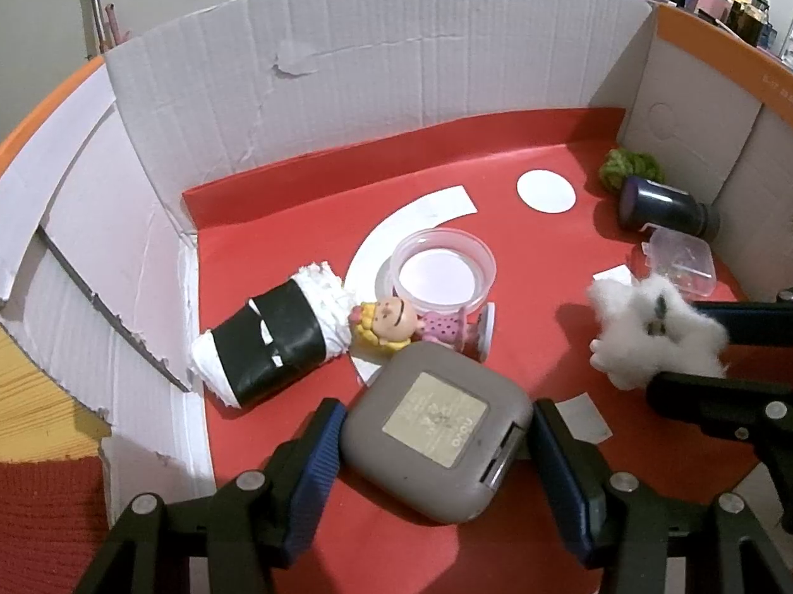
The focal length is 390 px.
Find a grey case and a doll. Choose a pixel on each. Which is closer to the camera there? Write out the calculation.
Grey case: pixel (436, 432), depth ≈ 10.8 cm
Doll: pixel (388, 323), depth ≈ 12.9 cm
Comparison: 10.8 < 12.9
Answer: grey case
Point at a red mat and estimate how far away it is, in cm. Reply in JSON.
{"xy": [436, 553], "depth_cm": 10.3}
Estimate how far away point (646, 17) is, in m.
0.153
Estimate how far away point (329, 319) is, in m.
0.130
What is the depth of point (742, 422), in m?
0.089
